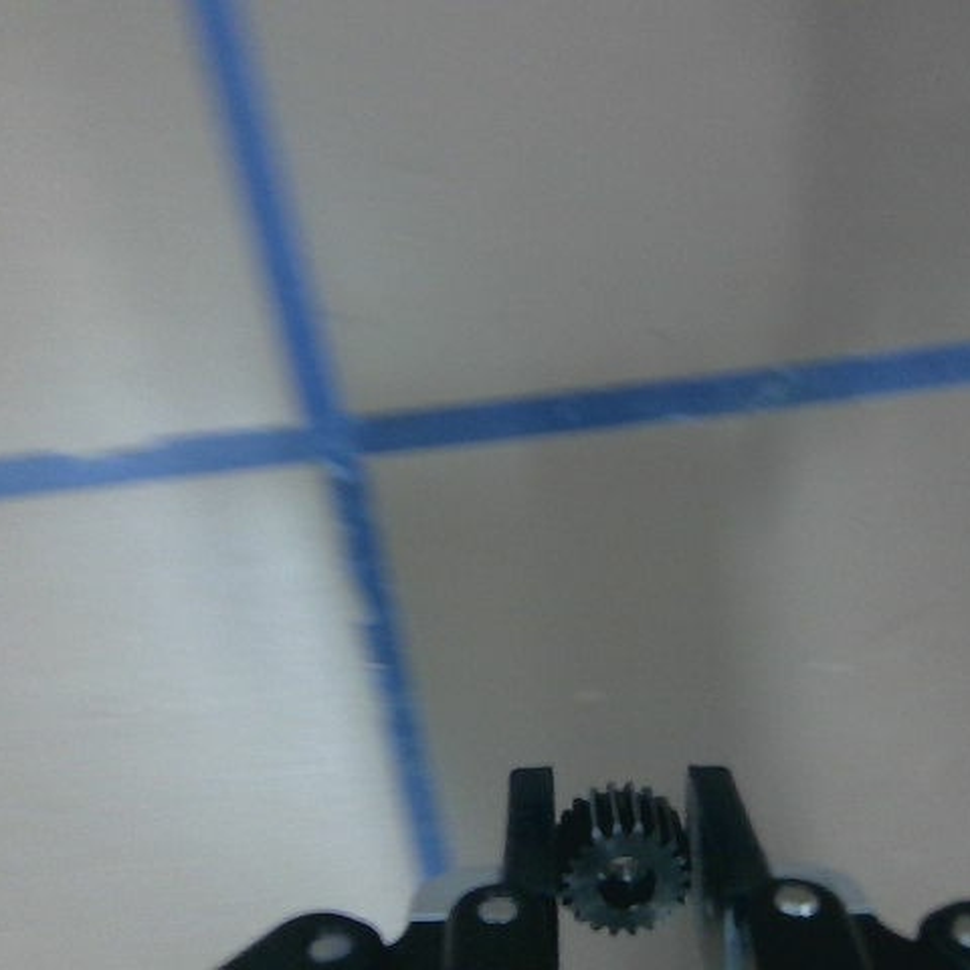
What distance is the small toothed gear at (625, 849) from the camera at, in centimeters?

13.2 cm

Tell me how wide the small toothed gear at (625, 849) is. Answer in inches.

0.7 in

